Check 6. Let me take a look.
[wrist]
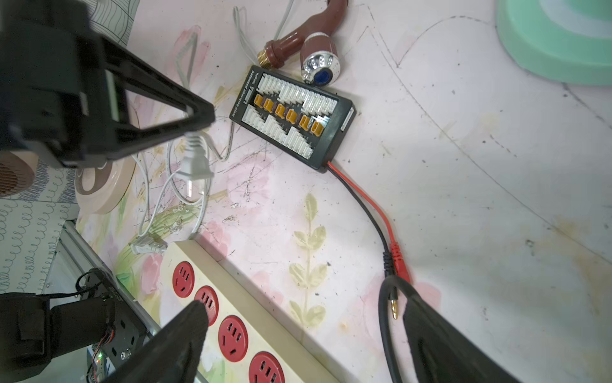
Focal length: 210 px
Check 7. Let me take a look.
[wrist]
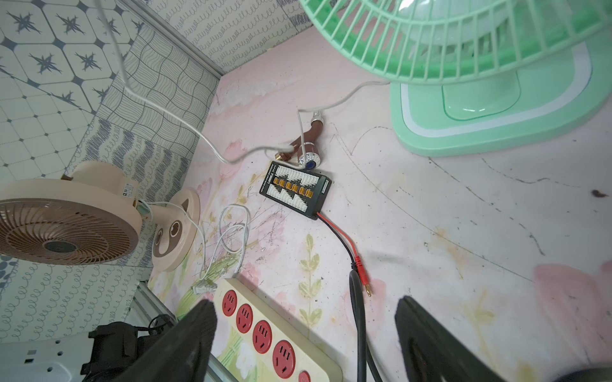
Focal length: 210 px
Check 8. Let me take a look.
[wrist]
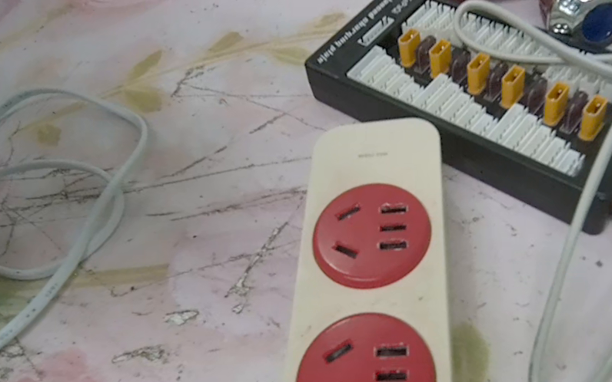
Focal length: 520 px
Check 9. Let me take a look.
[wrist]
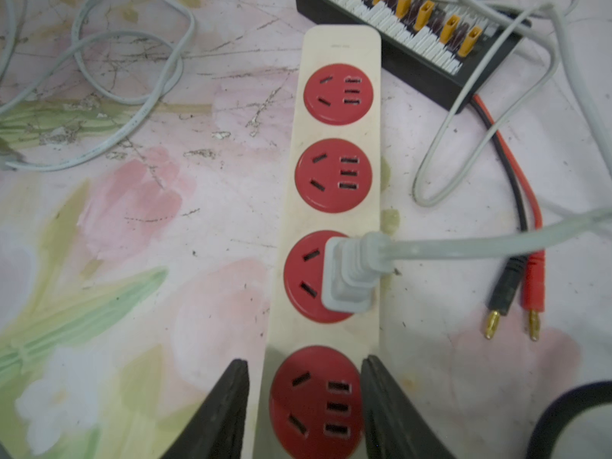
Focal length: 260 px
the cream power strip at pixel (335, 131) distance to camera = 13.1 cm
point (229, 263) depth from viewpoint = 14.5 cm
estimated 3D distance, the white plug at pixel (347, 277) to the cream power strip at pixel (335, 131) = 7.7 cm
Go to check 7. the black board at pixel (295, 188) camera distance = 36.8 cm
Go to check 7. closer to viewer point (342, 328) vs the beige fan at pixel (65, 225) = point (342, 328)
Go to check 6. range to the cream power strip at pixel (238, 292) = 23.2 cm
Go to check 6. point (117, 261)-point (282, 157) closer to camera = point (282, 157)
